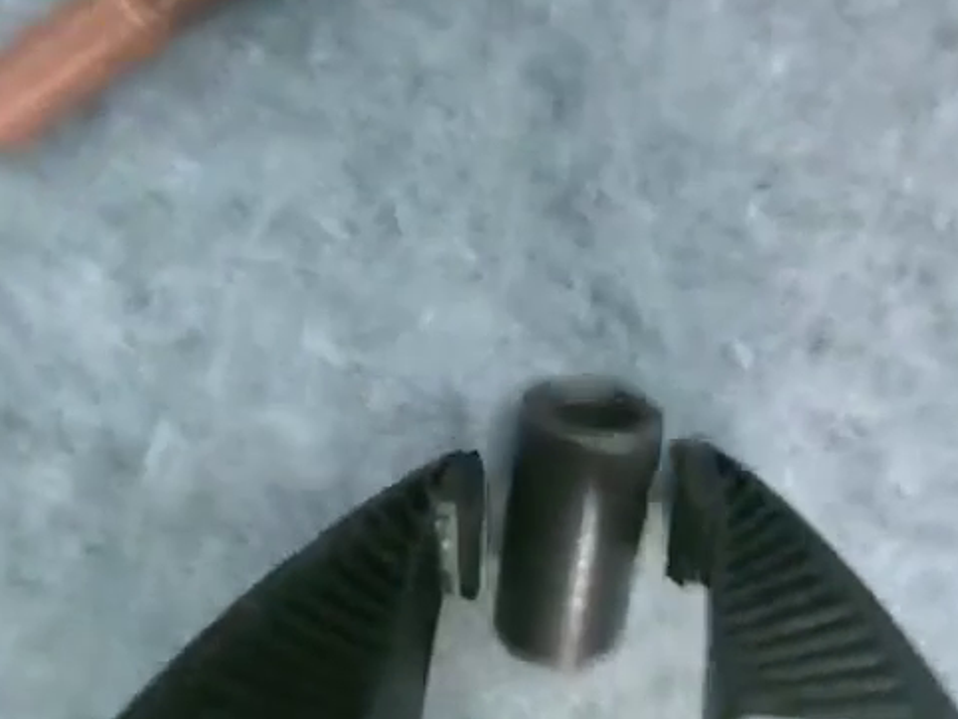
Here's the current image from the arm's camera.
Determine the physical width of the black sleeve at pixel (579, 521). 1.7 centimeters
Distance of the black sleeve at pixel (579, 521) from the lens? 10.7 centimeters
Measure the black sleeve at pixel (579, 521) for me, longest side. 3.7 centimeters
